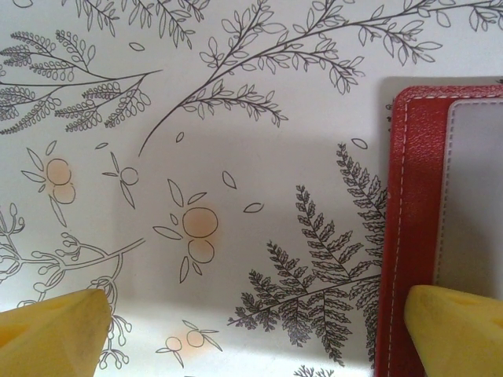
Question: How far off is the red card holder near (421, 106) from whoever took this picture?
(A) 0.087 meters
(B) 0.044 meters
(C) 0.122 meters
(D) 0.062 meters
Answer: (A)

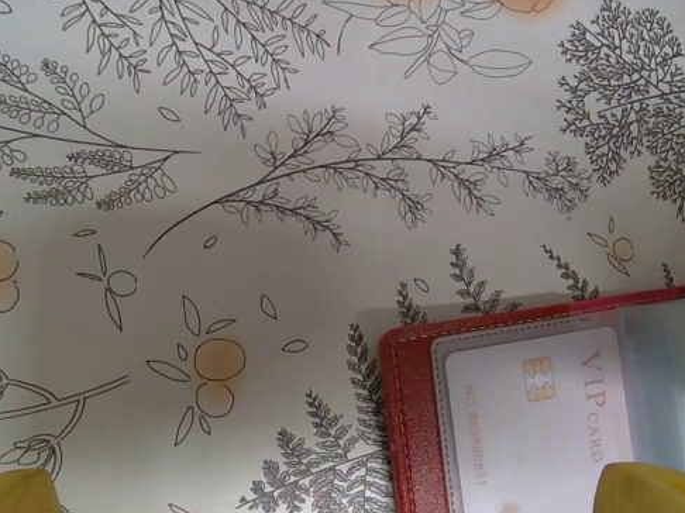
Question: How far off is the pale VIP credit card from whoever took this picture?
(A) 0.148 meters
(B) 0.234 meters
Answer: (A)

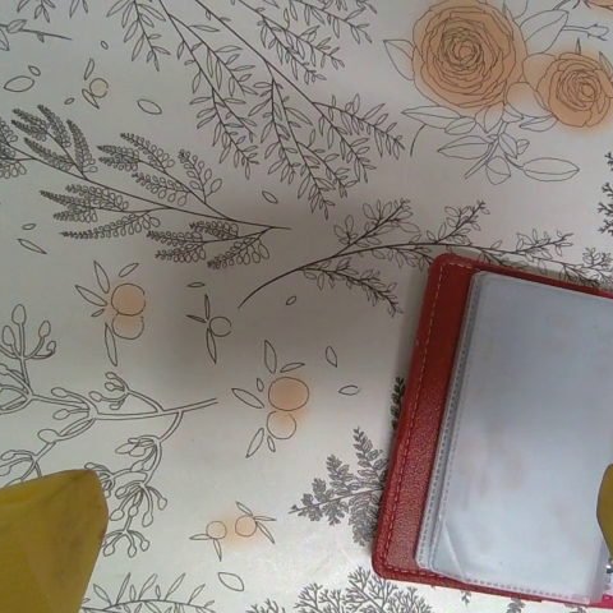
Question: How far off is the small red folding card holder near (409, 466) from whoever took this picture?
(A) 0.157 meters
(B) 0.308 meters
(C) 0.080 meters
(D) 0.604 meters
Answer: (A)

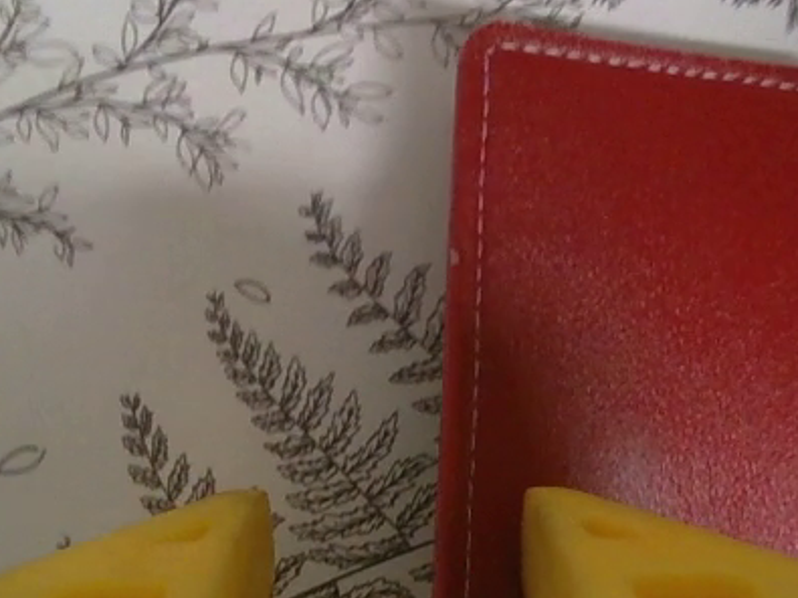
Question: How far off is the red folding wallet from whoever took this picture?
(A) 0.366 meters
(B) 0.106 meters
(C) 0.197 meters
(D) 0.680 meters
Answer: (B)

